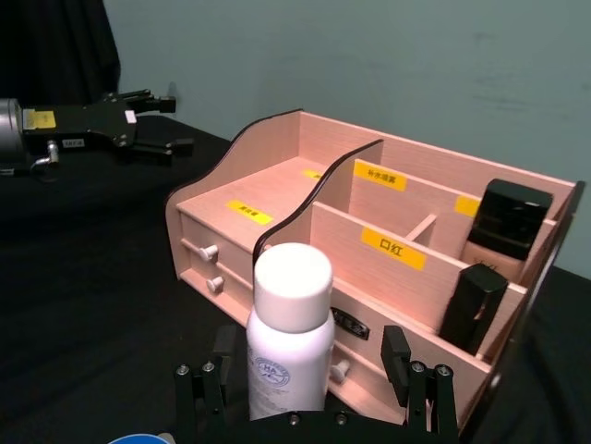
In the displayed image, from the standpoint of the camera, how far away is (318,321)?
0.16 m

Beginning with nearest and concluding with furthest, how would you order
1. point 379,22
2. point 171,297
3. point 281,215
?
1. point 281,215
2. point 171,297
3. point 379,22

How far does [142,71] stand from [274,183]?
65.5cm

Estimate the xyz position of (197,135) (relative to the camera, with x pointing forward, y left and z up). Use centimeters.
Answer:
(74.1, 19.6, 17.7)

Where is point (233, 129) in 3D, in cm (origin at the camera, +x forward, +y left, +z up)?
(70.6, 11.7, 18.1)

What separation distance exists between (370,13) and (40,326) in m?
0.49

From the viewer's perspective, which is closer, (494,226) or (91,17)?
(494,226)

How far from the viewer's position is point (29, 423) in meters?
0.24

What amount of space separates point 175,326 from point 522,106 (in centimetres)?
40.9

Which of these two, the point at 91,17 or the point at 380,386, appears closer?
the point at 380,386

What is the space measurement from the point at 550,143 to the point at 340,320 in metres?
0.31

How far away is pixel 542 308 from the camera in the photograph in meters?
0.34

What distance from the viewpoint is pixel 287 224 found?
0.921 ft

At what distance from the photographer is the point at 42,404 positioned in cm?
25.1

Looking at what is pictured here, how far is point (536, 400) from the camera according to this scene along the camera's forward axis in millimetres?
262

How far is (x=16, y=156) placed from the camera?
0.32 meters

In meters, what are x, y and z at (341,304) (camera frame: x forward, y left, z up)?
(0.233, -0.031, -0.053)

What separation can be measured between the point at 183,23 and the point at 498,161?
1.983 feet

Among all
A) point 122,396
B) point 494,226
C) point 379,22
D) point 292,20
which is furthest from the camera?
point 292,20

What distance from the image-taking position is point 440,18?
0.40m

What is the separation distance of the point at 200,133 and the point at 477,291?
664 millimetres

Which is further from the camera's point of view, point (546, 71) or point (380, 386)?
point (546, 71)

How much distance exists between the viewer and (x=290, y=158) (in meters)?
0.43
